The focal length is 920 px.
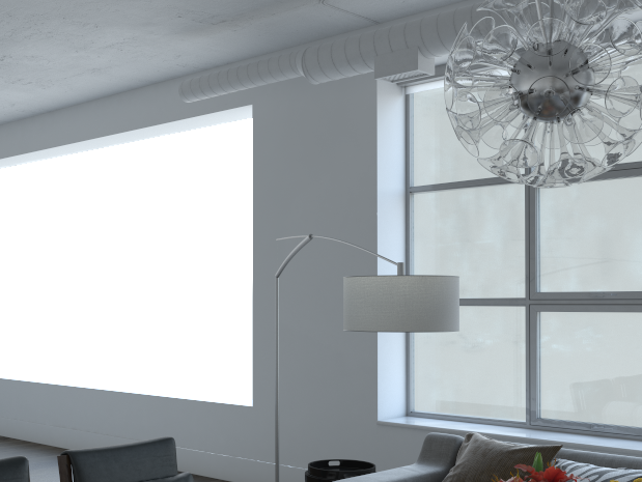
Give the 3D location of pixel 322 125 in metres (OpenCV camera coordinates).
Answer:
(0.00, -0.80, 6.53)

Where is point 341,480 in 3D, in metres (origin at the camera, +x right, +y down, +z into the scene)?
(0.10, 1.13, 4.29)

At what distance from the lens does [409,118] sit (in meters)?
6.45

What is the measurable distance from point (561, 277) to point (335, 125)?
40.4ft

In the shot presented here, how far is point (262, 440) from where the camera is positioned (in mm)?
6753

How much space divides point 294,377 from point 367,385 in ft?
2.17

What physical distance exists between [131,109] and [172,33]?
69.0 inches

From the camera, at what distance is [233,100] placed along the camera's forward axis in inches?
281

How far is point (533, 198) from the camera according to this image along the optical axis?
5812mm

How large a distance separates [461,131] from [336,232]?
12.8 feet

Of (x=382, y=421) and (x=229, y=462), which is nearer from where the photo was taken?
(x=382, y=421)

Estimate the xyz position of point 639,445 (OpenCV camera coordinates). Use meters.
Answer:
(1.73, 1.12, 5.13)

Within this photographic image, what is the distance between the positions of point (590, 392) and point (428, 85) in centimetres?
1256

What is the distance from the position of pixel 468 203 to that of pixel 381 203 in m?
10.9

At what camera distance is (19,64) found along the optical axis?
7057 millimetres

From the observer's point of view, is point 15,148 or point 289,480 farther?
point 15,148

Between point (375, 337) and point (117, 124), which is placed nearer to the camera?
point (375, 337)

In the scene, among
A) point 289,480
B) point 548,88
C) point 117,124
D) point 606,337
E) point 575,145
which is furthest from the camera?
point 606,337

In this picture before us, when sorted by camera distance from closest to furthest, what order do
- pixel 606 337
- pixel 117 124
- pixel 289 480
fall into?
pixel 289 480
pixel 117 124
pixel 606 337

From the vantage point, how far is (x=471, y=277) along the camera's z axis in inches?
663

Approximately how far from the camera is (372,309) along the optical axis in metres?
3.32

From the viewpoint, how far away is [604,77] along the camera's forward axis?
7.37 feet

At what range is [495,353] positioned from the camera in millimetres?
16856
